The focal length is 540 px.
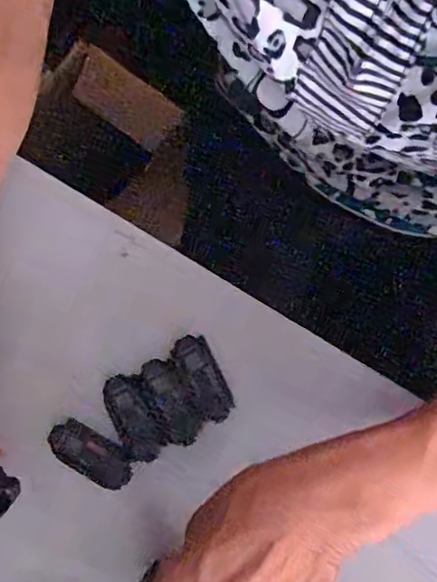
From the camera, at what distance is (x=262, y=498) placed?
227 millimetres

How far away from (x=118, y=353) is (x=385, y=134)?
19.2 cm

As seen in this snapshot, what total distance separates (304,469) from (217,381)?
3.32 inches

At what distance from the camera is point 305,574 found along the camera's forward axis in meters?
0.216

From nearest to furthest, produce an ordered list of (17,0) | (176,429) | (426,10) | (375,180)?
(426,10) → (176,429) → (17,0) → (375,180)

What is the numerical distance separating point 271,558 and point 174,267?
0.184m

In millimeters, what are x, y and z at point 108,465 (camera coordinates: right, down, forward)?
(-61, 97, 291)

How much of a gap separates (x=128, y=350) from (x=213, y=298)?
62 mm

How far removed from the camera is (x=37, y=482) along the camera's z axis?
30.2 cm

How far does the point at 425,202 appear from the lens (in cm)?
37.5

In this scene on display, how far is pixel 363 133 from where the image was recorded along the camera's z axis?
0.887ft

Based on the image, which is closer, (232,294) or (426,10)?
(426,10)

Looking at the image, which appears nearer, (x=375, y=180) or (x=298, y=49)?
(x=298, y=49)

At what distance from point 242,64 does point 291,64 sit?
76 mm

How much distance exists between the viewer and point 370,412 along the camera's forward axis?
30.1cm

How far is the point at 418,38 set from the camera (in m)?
0.222

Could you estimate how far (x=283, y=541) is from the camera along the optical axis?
0.707ft

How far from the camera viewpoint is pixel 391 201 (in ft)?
1.264

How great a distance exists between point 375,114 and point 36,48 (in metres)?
0.211

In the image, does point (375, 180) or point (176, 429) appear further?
point (375, 180)

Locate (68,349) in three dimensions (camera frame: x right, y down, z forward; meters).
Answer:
(-0.090, 0.036, 0.325)

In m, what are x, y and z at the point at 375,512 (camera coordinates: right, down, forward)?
(0.067, 0.096, 0.222)

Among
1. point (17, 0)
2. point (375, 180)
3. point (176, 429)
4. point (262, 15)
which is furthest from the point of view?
point (375, 180)
